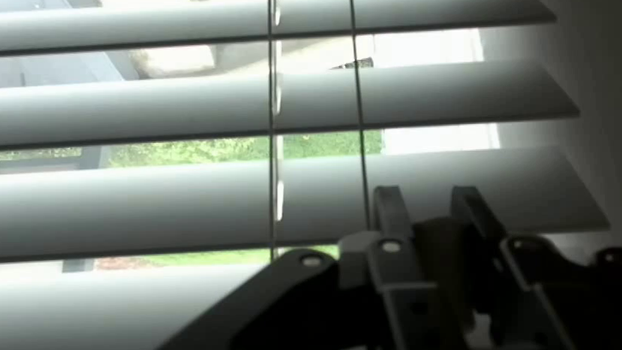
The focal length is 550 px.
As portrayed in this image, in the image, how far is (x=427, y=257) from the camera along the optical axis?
141 millimetres

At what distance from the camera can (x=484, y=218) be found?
0.145 meters

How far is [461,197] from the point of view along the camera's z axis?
0.524ft

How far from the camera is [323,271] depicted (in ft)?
0.384

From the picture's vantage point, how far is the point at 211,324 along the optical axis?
10.3 centimetres

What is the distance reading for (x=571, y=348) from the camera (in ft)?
0.286

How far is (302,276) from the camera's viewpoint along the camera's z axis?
0.115 meters

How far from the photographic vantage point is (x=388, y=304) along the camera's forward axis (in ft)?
0.323

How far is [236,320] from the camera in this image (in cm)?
10.2
